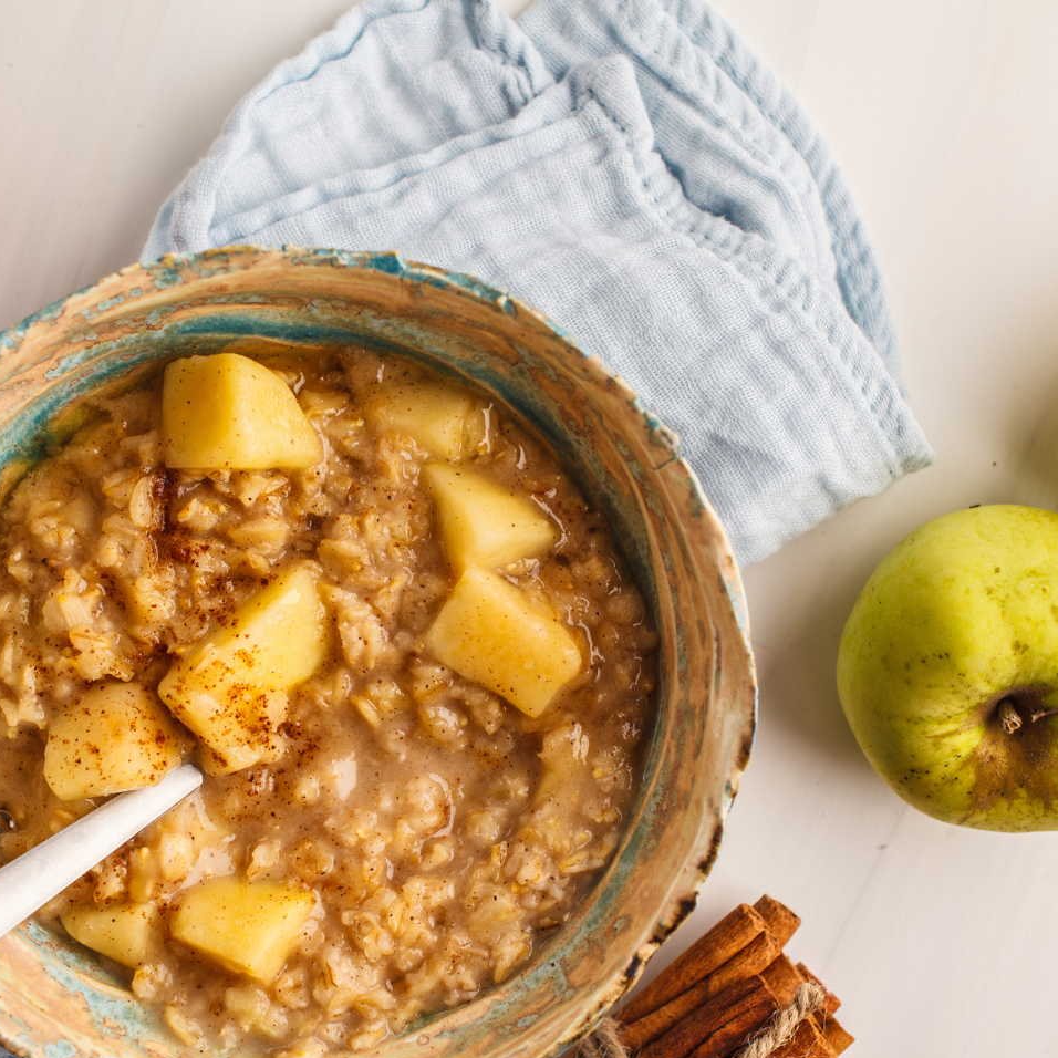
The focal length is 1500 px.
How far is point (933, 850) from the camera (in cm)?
35.5
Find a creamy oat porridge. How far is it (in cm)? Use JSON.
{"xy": [306, 687], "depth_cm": 29.0}
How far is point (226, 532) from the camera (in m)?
0.285
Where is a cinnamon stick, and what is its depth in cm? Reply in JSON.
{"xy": [680, 981], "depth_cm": 33.5}
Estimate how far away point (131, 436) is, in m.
0.290
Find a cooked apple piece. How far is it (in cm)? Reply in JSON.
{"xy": [249, 672], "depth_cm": 28.0}
